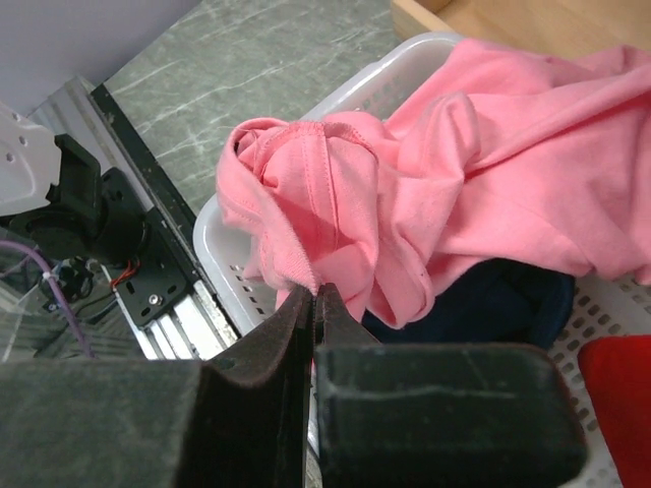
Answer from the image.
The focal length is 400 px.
**Question:** Which is further into the scene, point (x=129, y=102) or point (x=488, y=429)?
**Answer:** Point (x=129, y=102), by depth.

**Question:** Give a pixel on the dark garment, and its distance along the optical axis in inches.
**Answer:** (x=487, y=305), 10 inches

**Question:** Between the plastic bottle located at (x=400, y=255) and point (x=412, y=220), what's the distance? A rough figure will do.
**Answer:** No plastic bottle in view, so I can't say.

**Question:** Which is closer: point (x=225, y=68), point (x=42, y=132)?
**Answer:** Point (x=42, y=132) is the nearer one.

**Question:** Point to the pink t-shirt, then give the depth in inches.
**Answer:** (x=312, y=286), 5 inches

